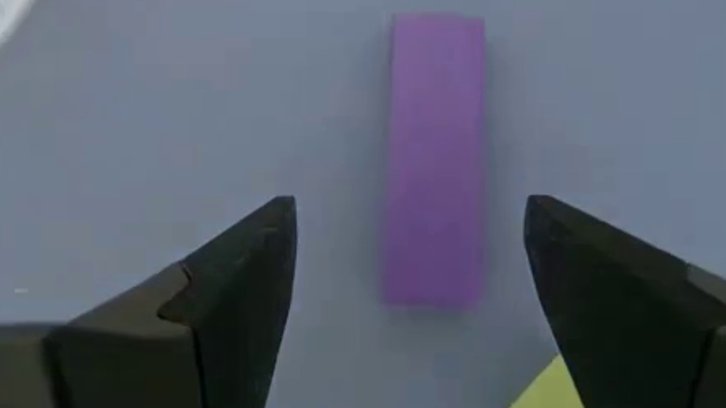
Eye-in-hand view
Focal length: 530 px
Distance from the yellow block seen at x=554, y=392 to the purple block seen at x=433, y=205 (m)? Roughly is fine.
They're about 0.06 m apart.
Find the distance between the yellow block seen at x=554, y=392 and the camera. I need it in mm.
It's roughly 138 mm from the lens.
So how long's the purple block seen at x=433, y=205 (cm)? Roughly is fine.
My estimate is 7 cm.
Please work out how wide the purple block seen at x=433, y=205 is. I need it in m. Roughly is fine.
Roughly 0.02 m.
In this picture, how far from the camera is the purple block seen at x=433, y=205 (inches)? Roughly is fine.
The purple block seen at x=433, y=205 sits about 5 in away.
